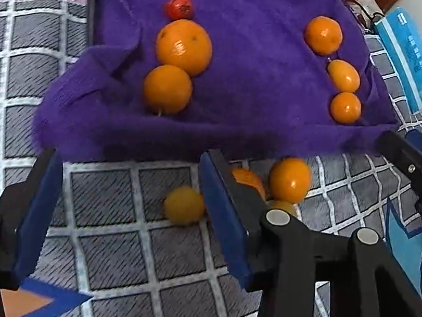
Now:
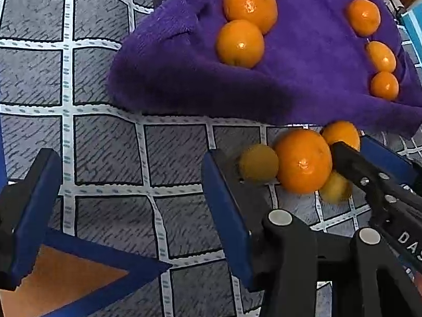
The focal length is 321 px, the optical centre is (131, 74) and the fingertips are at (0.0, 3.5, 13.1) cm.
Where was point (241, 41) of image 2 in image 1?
[165, 88]
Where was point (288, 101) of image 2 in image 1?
[221, 142]
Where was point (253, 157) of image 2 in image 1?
[177, 200]
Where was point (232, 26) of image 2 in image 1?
[158, 72]
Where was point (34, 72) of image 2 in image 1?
out of view
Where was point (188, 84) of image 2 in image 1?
[102, 137]
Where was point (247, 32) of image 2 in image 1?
[173, 77]
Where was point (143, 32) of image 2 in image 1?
[54, 95]
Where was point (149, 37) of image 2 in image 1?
[59, 100]
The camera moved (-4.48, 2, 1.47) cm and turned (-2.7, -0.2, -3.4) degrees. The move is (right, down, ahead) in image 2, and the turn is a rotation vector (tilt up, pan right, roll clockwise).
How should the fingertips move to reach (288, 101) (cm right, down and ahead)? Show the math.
In image 1: (221, 142)
Lens distortion: too large to triangulate
Estimated depth: about 17.6 cm
Right of the camera: about 9.4 cm
Down from the camera: about 1.7 cm
From the fingertips = (right, down, depth) - fingertips = (9.4, 1.7, 17.6) - (0.0, 3.5, 13.1) = (9.4, -1.8, 4.5) cm
Is that point where the fingertips would close? no
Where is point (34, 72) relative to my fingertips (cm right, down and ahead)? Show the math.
In image 1: out of view, so can't triangulate
Estimated depth: about 15.9 cm
Right of the camera: about -5.0 cm
Down from the camera: about -0.1 cm
From the fingertips = (right, down, depth) - fingertips = (-5.0, -0.1, 15.9) - (0.0, 3.5, 13.1) = (-5.0, -3.6, 2.8) cm
Is that point where the fingertips would close? no
